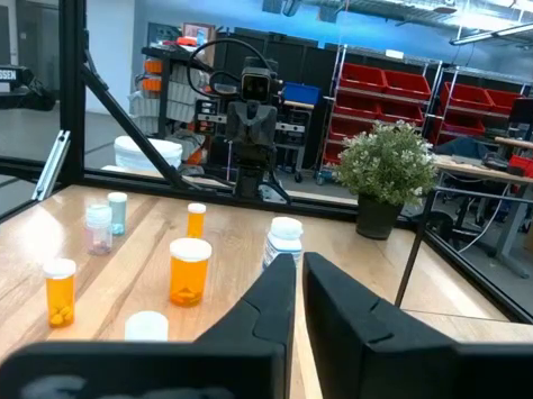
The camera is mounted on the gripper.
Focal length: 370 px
To touch the white bottle at pixel [283, 242], would the camera have to travel farther than the white cap at pixel [145, 325] is from it?
yes

If the gripper needs to retreat from the small orange bottle at pixel [59, 269], does it go left or right from the camera's viewpoint?
right

If you stood in front of the camera, facing it, which way, left or right, would you turn your head to look straight at the small orange bottle at pixel [59, 269]?
right

Suppose a coordinate system puts the white cap at pixel [145, 325] at a lower x than the white bottle at pixel [283, 242]. Toward which image side, left or right, does x increase?
right

One person says the white bottle at pixel [283, 242] is left of the white cap at pixel [145, 325] in the camera view; another says right. Which word did the correct person use: right or left?
right

